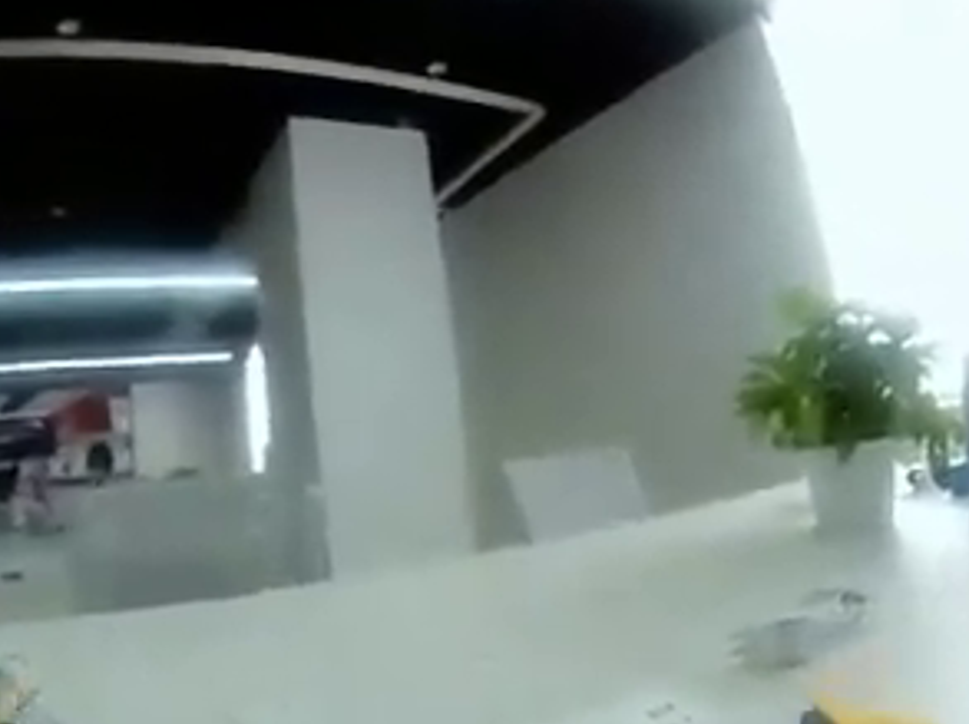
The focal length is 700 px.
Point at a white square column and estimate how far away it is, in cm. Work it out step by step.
Pixel: (338, 233)
Edges: (267, 355), (451, 331)
Size in pixels = √((451 − 267)² + (355 − 331)²) = 186 px
Physical size ≈ 84.2 cm
Depth = focal length × physical size ÷ size in pixels = 700 × 84.2 ÷ 186 = 316.9 cm
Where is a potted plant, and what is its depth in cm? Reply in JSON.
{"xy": [838, 398], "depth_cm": 81.7}
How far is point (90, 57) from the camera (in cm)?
247.7
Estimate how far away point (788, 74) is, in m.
2.069
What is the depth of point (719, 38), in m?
2.237
